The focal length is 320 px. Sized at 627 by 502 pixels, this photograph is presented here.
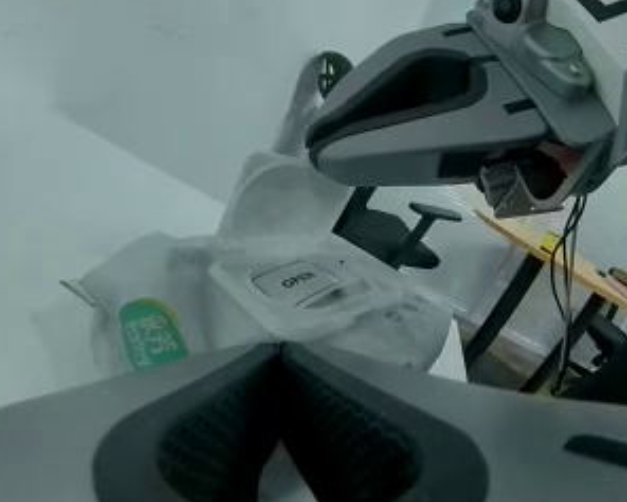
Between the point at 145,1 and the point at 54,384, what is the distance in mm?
663

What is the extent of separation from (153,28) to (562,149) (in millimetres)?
706

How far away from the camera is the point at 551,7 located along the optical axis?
11.1cm

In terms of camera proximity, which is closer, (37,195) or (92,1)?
(37,195)

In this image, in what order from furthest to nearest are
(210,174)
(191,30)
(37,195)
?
(210,174) → (191,30) → (37,195)

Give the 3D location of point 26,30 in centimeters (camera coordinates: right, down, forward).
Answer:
(-41.9, -30.6, 28.8)

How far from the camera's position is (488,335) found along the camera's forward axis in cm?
175.1

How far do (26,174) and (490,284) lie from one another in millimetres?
2921

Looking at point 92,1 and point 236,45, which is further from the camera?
point 236,45

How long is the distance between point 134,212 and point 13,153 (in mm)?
162

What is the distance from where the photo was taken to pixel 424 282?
267.6 centimetres

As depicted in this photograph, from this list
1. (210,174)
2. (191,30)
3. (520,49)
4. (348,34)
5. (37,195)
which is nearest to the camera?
(520,49)

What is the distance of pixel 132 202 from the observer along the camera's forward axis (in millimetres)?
273

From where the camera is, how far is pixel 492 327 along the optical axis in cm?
172.9

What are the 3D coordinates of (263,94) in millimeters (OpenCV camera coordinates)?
(-183, -587, 1094)

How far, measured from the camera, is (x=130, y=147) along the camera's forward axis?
2.065 feet

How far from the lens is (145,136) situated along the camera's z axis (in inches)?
25.76

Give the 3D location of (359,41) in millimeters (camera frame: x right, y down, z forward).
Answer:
(333, -1389, 1852)

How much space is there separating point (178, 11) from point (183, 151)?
385mm

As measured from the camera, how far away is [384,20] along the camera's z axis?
2.03 meters

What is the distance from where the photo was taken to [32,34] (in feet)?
0.99

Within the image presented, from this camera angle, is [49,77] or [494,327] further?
[494,327]

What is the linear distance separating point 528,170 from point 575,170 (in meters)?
0.03
